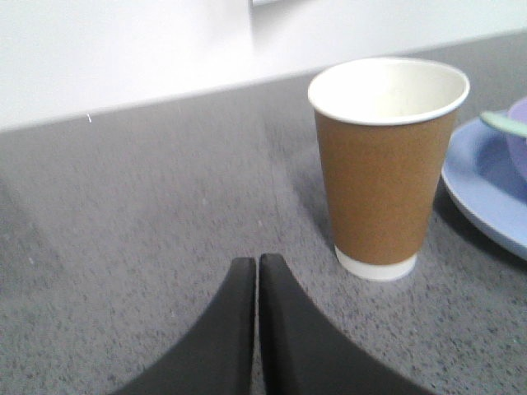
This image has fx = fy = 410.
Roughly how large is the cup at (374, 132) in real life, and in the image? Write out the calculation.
Real span ≈ 14.6 cm
Opposite edges: (337, 258), (398, 57)
Apparent span = √((398 - 337)² + (258 - 57)²) = 210 px
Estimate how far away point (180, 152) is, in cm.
48.1
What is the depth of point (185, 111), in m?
0.580
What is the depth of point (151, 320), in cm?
28.1
